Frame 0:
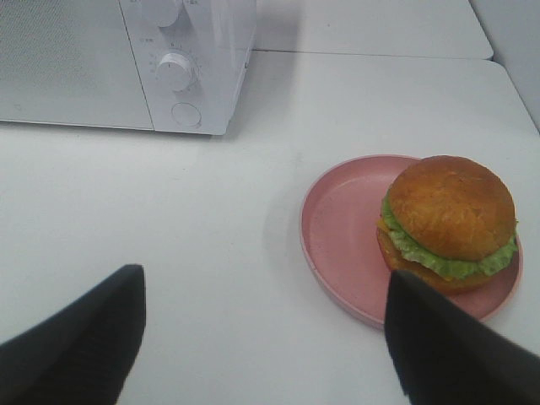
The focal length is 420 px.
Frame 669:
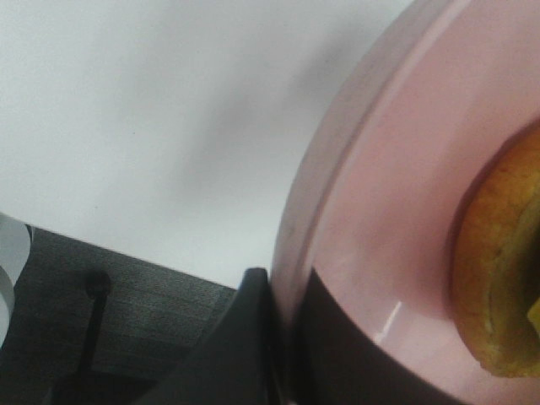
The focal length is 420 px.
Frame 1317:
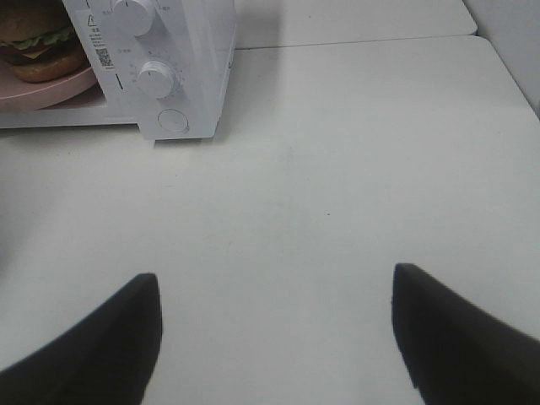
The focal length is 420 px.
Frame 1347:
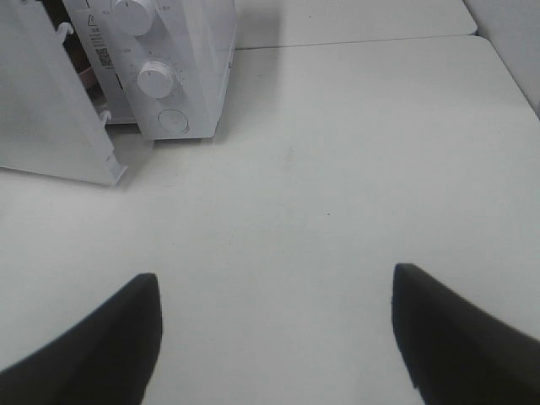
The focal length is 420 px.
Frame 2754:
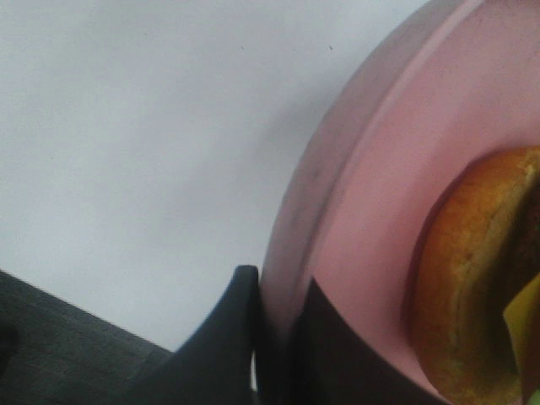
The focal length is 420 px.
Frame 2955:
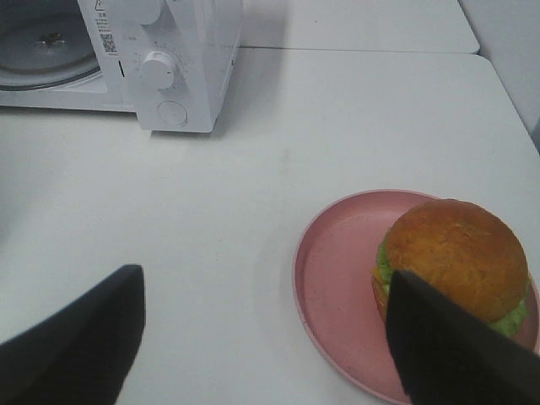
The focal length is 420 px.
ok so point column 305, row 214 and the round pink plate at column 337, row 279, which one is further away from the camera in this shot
point column 305, row 214

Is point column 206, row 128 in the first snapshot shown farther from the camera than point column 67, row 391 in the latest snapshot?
Yes.

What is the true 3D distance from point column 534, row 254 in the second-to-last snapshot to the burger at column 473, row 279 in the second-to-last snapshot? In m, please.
0.022

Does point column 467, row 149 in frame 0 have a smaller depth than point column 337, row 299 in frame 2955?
No.

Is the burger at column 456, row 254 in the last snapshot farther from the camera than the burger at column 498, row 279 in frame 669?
Yes.

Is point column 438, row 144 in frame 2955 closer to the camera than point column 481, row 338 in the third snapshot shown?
No.

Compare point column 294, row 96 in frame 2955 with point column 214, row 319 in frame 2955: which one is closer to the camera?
point column 214, row 319 in frame 2955

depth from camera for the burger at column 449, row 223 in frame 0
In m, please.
0.313

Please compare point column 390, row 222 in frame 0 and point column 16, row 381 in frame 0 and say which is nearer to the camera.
point column 16, row 381 in frame 0

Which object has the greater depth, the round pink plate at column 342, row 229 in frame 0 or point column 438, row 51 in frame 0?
point column 438, row 51 in frame 0

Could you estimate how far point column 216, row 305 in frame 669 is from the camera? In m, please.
1.127

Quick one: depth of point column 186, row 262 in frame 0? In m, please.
0.417

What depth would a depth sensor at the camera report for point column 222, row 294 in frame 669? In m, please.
1.121

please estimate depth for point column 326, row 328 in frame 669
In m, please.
0.085

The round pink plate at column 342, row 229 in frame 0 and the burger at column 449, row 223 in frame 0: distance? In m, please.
0.129

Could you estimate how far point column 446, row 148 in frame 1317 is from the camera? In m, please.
0.495

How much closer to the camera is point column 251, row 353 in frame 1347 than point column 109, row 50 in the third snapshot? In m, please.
0.089

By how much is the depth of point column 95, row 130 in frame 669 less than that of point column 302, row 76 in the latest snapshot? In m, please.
0.416

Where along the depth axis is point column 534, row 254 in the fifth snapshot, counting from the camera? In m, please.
0.140

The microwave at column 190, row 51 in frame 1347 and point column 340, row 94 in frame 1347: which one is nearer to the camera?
microwave at column 190, row 51 in frame 1347

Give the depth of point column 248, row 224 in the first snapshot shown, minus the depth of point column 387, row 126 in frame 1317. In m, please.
-0.085

